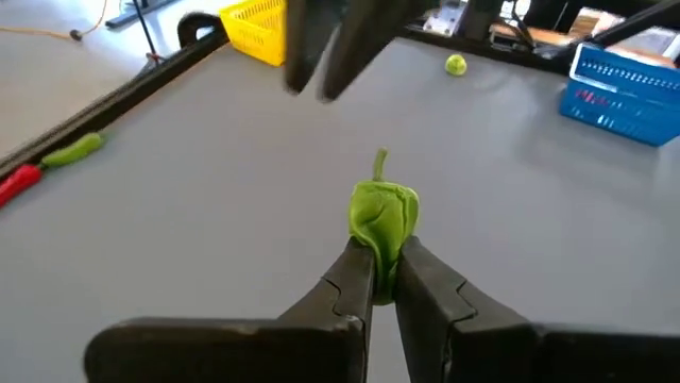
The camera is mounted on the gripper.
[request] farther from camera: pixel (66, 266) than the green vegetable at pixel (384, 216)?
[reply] yes
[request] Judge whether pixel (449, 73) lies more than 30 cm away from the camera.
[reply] yes
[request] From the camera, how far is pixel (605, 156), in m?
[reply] 0.411 m
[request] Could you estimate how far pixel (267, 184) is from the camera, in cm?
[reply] 34.1 cm
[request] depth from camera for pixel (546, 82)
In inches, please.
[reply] 20.4 in
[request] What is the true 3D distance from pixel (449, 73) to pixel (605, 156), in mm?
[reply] 231 mm
